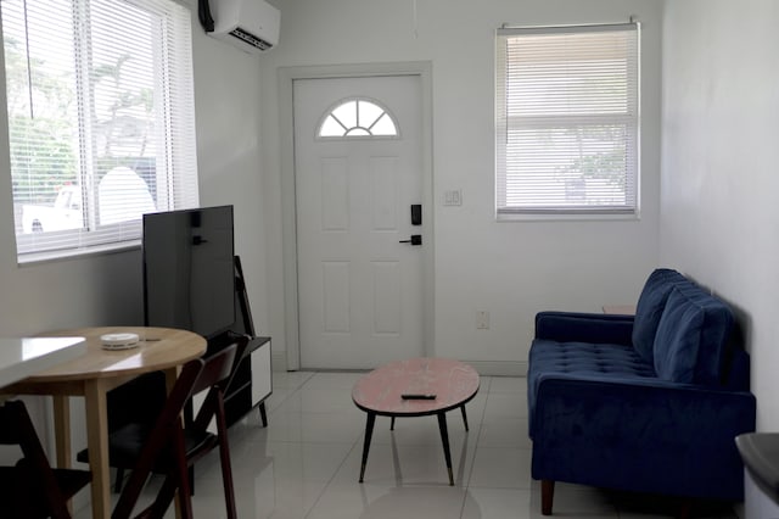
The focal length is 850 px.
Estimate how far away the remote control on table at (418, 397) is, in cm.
379.3
